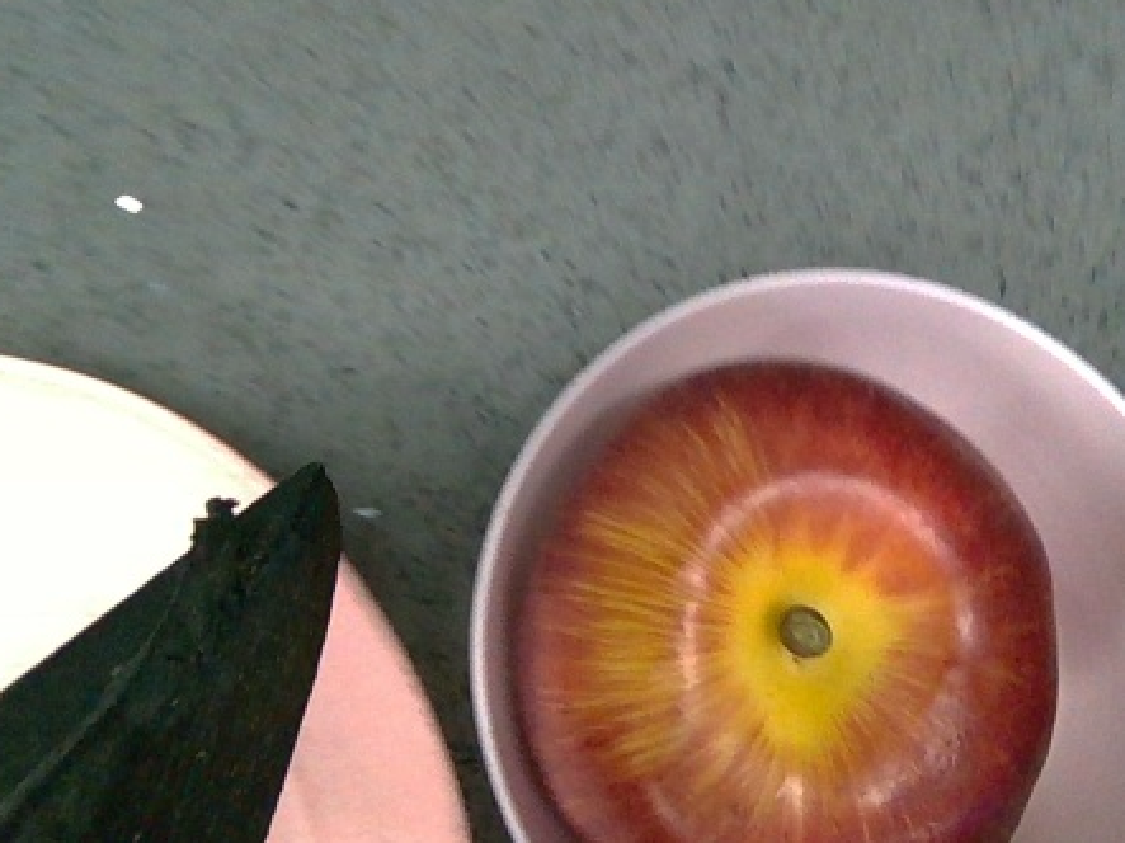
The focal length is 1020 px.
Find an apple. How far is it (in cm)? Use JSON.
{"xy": [788, 625], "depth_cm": 12.9}
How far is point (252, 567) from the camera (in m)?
0.082
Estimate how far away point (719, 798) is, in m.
0.125
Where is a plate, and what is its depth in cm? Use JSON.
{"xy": [21, 491], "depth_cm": 18.7}
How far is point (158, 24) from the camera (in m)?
0.250
